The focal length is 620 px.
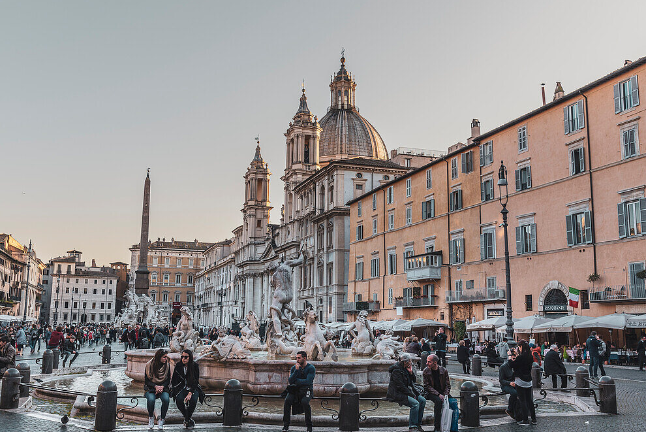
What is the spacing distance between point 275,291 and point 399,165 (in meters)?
46.9

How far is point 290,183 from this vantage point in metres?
75.9

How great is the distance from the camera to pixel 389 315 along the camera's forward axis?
4884 centimetres

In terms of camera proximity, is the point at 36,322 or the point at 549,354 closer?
the point at 549,354

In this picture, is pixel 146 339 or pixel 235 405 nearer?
pixel 235 405

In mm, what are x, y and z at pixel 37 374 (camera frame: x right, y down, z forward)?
(-8879, 4932, 19254)

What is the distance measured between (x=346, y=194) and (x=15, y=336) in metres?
35.9

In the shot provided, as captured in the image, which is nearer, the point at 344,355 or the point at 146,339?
the point at 344,355

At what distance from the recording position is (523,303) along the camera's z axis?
33.9 m

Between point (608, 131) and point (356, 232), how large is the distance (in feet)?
94.8

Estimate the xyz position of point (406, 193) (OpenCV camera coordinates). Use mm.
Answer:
(6444, -1704, 47953)

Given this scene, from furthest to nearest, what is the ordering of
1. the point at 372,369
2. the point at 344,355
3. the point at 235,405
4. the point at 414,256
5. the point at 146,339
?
the point at 414,256 → the point at 146,339 → the point at 344,355 → the point at 372,369 → the point at 235,405

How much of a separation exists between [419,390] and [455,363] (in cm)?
1974

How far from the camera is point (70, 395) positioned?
12.9 m

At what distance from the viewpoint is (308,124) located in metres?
75.0

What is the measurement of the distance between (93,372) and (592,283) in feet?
73.6

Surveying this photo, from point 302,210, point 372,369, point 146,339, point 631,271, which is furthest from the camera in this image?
point 302,210

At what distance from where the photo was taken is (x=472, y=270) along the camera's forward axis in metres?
38.9

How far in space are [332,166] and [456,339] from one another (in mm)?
26248

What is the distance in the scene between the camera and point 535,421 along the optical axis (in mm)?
10765

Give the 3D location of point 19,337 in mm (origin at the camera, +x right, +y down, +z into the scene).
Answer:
(-13959, 5589, 28514)

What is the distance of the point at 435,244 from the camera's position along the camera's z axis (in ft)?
143

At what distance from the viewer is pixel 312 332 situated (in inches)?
568
